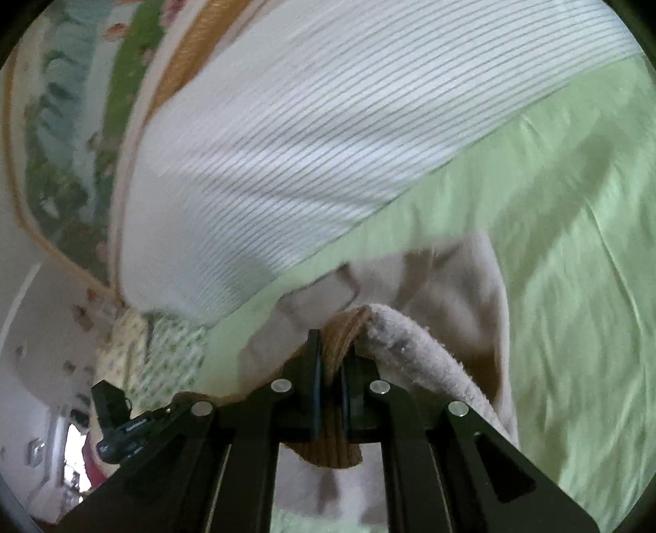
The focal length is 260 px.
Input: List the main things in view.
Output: Gripper, beige-and-brown garment, green sheet, white ribbed fabric, patterned fabrics
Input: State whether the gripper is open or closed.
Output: The gripper is closed on some bunched fabric.
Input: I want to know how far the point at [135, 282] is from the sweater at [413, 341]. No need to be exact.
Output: roughly 0.67 m
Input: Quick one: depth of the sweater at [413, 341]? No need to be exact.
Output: roughly 0.10 m
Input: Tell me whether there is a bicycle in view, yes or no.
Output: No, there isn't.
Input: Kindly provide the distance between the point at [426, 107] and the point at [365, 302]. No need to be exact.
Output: roughly 0.24 m
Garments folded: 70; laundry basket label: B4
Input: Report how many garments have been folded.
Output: 70 garments
